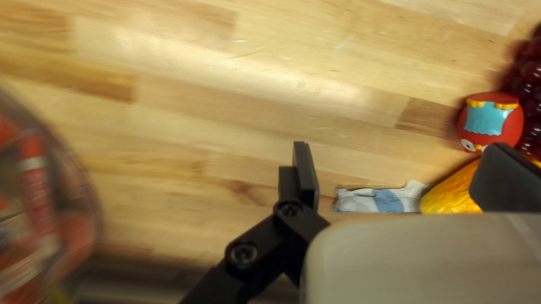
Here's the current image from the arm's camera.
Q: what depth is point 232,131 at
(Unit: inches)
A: Looks like 12.1 in.
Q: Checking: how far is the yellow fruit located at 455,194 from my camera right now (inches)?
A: Depth: 12.2 in.
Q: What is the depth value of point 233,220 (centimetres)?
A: I'd estimate 38.3 cm.
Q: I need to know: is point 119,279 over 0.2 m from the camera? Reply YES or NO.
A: YES.
